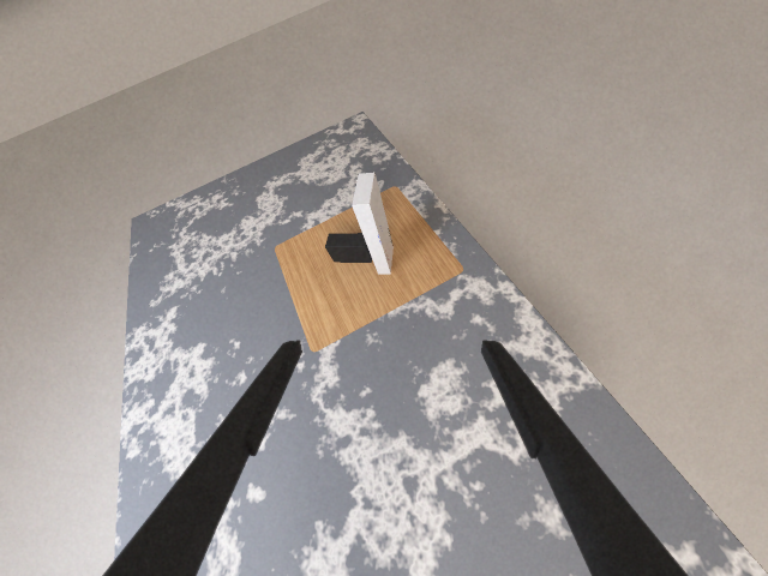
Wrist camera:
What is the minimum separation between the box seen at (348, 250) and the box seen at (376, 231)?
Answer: 0.02 meters.
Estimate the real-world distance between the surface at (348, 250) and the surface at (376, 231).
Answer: 0.13 meters.
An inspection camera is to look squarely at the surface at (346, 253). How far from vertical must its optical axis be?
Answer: 90 deg.
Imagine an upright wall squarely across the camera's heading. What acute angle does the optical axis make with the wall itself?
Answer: 30 deg.
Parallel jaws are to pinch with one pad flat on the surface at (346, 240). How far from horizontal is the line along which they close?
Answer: 88 deg.
